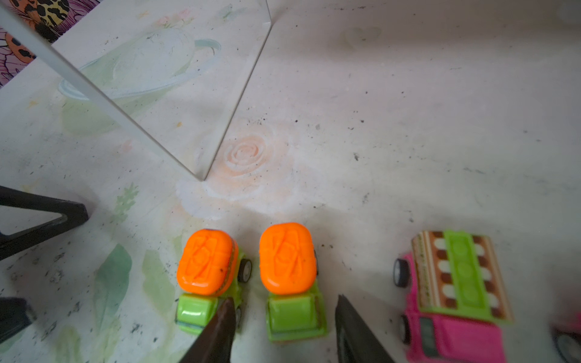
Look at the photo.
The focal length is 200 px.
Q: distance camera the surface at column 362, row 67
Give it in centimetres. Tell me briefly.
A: 17.8 centimeters, roughly.
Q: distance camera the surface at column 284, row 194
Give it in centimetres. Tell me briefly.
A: 14.3 centimeters, roughly.
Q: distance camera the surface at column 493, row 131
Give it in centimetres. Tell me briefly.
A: 12.9 centimeters, roughly.
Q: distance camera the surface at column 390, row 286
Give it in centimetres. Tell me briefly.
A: 10.6 centimeters, roughly.
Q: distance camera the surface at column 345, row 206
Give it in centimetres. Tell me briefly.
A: 13.0 centimeters, roughly.
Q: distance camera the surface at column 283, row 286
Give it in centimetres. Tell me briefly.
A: 8.4 centimeters, roughly.
